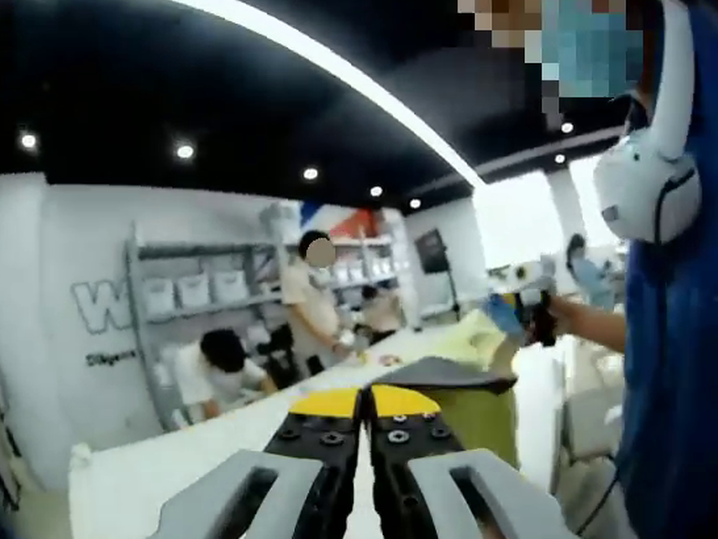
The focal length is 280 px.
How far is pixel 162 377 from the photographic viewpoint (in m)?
1.549

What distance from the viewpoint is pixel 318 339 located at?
5.497ft

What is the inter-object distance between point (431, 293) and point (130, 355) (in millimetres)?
5093

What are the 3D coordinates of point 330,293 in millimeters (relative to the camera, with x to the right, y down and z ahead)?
(-200, 172, 1976)

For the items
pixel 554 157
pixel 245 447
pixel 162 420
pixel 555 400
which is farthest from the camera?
pixel 554 157

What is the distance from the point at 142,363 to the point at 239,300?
119.0cm

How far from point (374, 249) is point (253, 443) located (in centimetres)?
418.1

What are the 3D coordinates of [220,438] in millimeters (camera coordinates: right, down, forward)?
(-504, 621, 797)

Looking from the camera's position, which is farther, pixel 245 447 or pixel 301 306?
pixel 301 306

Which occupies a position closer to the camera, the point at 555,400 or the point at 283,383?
the point at 555,400

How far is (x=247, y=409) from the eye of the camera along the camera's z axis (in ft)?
3.527

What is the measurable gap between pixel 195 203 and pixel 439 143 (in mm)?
2822

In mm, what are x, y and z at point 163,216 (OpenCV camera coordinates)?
(-2021, -539, 2352)

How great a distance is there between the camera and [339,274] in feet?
11.857

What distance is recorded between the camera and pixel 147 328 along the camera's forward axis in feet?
6.663

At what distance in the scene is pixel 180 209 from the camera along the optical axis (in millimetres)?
2526

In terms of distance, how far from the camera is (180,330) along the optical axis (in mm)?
2334

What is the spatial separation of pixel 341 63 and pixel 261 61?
0.855m

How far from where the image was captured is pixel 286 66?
6.132 feet

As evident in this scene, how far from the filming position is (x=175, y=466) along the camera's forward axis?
22.39 inches

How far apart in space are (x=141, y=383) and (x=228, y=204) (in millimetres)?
2243

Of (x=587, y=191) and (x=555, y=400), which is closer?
(x=555, y=400)

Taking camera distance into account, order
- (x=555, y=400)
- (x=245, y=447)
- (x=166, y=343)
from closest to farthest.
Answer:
(x=555, y=400)
(x=245, y=447)
(x=166, y=343)
